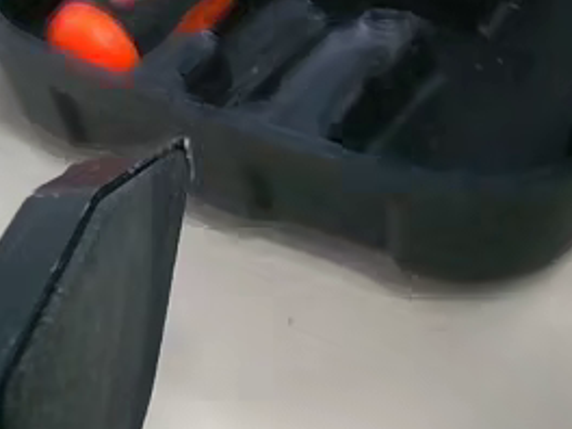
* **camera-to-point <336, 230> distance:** 0.150 m
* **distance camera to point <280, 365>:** 0.142 m
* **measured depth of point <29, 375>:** 0.067 m
